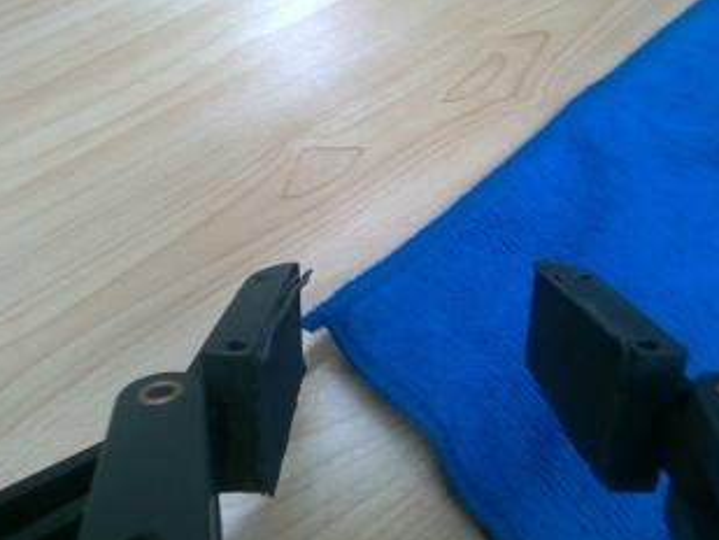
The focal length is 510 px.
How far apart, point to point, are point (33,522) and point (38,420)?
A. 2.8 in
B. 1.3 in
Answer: A
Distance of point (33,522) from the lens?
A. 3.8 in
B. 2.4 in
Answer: B
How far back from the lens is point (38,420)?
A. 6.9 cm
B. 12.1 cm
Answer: B
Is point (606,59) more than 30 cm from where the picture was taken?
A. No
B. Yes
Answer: A
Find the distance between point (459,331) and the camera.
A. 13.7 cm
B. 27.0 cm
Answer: A
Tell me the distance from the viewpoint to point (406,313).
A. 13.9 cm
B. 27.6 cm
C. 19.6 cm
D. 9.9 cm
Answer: A
